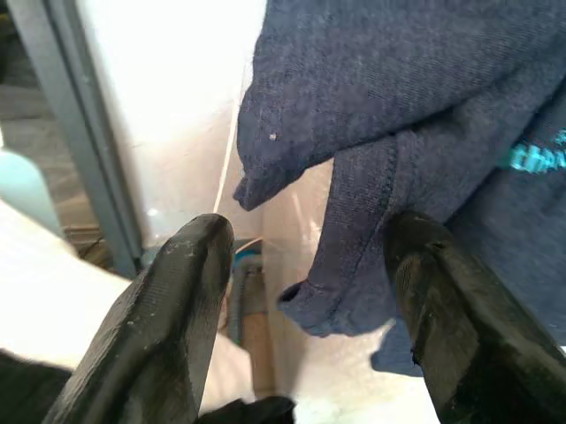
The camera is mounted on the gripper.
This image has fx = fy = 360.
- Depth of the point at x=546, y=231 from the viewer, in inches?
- Its depth is about 4.2 in.
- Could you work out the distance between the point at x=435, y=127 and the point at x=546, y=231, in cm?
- About 4.9 cm, straight-line.
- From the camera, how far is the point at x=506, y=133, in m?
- That's 0.096 m.
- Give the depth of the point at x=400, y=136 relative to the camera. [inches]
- 3.7 in from the camera.
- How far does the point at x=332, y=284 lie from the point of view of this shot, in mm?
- Around 124 mm.
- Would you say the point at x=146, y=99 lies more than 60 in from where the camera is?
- No.
